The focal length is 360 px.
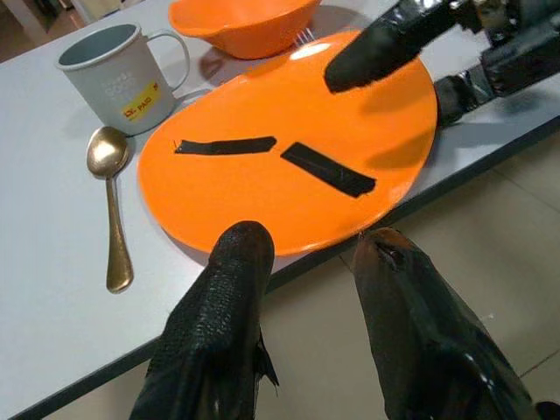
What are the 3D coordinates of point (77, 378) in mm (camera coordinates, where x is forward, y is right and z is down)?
(206, -119, 97)

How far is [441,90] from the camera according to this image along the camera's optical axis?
0.782ft

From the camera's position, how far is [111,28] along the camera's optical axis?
34.7 cm

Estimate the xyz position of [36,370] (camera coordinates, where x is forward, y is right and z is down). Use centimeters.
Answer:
(21.7, -15.0, 9.7)

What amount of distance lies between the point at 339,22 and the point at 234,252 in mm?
395

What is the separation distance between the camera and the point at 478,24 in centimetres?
16.9

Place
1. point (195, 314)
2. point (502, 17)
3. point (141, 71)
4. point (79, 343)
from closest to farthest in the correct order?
point (195, 314), point (502, 17), point (79, 343), point (141, 71)

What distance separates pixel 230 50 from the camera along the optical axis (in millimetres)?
370

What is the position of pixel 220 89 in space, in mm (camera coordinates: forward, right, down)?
(339, -59, -116)

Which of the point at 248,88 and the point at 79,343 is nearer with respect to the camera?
the point at 79,343

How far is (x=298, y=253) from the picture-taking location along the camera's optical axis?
19.8cm

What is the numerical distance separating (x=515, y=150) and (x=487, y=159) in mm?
23

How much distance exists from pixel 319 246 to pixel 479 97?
0.140 m

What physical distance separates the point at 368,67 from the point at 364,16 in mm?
258

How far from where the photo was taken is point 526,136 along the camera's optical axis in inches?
8.81

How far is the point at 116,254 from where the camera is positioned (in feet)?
0.847

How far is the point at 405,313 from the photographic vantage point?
6.5 cm

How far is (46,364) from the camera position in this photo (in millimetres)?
217

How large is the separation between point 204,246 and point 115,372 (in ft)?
0.286

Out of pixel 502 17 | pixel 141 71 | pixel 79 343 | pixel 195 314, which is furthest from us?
pixel 141 71

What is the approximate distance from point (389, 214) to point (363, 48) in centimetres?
9.5

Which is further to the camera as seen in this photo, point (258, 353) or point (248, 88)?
point (248, 88)
